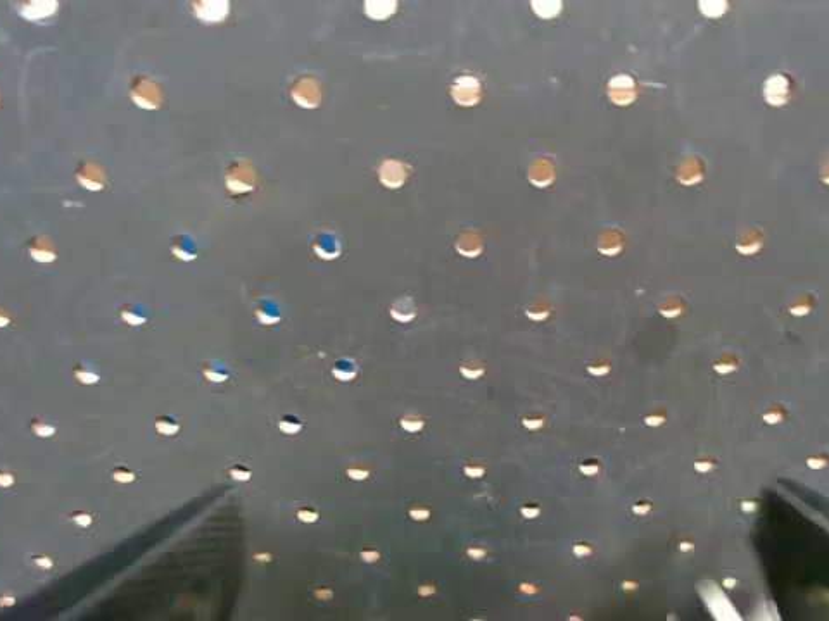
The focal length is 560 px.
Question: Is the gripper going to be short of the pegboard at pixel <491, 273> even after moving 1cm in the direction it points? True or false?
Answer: true

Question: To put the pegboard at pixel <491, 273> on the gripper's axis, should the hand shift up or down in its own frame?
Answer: up

